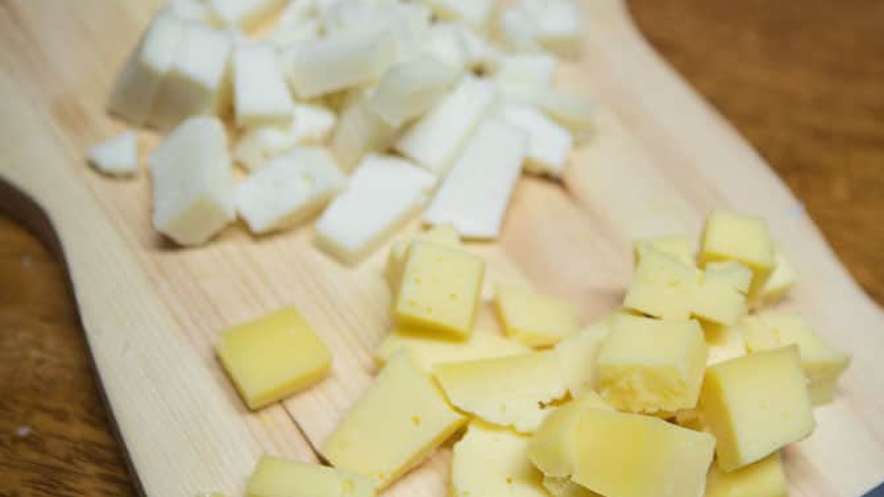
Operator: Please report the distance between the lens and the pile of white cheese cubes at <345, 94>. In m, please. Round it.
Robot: ~0.50 metres
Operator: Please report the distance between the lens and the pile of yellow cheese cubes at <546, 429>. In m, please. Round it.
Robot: ~0.44 metres
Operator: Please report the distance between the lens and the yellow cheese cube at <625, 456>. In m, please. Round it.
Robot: ~0.43 metres
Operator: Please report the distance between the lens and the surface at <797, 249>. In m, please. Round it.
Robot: ~0.50 metres
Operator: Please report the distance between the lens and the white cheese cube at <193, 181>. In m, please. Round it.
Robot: ~0.47 metres
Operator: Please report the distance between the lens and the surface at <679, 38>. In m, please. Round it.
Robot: ~0.56 metres
